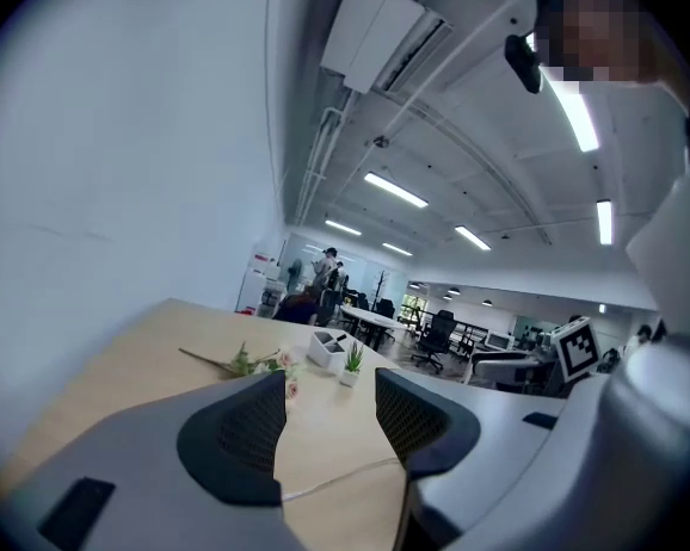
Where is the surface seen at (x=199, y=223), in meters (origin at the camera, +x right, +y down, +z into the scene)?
(-0.813, -0.304, 0.822)

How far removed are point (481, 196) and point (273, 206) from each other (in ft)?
13.62

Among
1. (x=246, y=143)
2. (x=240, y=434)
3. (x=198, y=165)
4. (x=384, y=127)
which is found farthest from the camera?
(x=384, y=127)

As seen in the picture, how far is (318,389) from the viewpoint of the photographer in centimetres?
42.5

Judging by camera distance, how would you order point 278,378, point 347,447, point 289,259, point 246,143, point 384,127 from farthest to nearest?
point 289,259 → point 384,127 → point 246,143 → point 347,447 → point 278,378

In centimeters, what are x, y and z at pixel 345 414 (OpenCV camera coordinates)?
(0.6, 32.0, 35.2)

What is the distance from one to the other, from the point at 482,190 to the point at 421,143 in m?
1.59

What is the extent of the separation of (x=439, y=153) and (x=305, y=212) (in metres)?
3.72

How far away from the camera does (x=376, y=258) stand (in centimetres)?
525.5

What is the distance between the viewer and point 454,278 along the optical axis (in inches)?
189.07

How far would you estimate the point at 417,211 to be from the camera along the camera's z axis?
15.308 feet

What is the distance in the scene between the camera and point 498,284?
3.95m

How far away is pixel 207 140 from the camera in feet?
1.94

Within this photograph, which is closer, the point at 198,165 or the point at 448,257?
the point at 198,165

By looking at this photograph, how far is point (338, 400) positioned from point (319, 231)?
5.12 m

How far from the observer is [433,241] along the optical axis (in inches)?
212.27

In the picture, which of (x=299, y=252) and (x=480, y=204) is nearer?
(x=480, y=204)

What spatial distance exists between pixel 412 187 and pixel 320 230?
274.9 centimetres

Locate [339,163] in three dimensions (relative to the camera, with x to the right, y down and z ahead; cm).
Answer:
(-9.0, -256.7, 378.2)

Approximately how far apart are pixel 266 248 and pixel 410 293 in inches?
164.88

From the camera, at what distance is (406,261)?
17.525ft

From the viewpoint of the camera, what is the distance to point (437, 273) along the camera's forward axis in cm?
509.1

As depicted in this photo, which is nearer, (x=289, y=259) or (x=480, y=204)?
(x=480, y=204)
